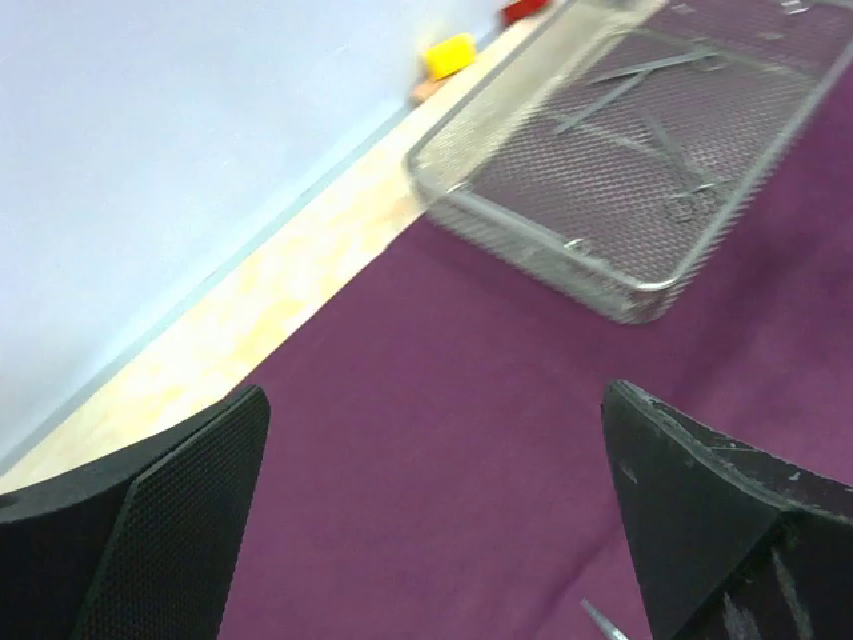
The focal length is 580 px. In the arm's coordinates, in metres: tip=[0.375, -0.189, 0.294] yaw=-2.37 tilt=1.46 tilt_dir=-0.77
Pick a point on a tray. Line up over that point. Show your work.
Tray: at (572, 199)
Where the gripper would land: (532, 576)
Error right in the picture ≈ 0.065 m
Error up in the picture ≈ 0.311 m
Picture right, in the arm's axes = (cos(yaw), sin(yaw)) = (cos(-2.37), sin(-2.37)) = (-0.717, -0.697)
Picture up, in the arm's axes = (-sin(yaw), cos(yaw)) = (0.697, -0.717)
Move = error right * picture right + error up * picture up = 0.065 * (-0.717, -0.697) + 0.311 * (0.697, -0.717) = (0.170, -0.268) m
Target = tip + move = (0.375, -0.189) + (0.170, -0.268) = (0.545, -0.457) m
Distance to move = sqrt(0.170^2 + (-0.268)^2) = 0.317 m
Lined up before moving (within 0.02 m)? 0.317 >= 0.02, so no
